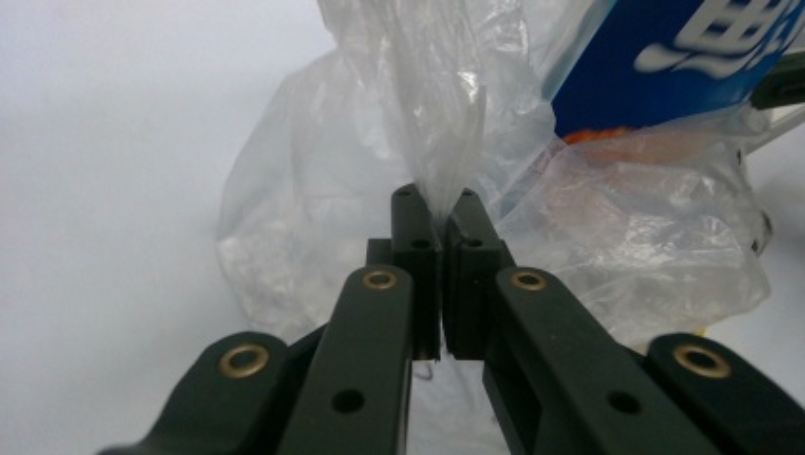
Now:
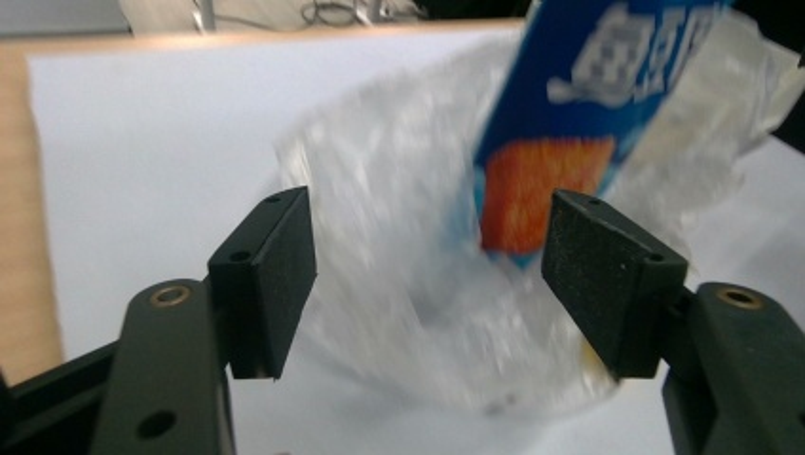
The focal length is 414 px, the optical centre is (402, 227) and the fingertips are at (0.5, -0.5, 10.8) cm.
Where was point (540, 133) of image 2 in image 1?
[615, 121]
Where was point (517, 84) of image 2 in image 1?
[593, 56]
